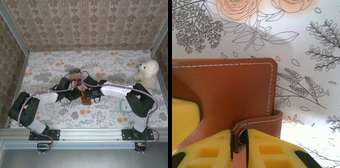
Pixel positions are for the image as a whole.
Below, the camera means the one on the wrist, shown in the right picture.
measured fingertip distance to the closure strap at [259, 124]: 1.6 cm
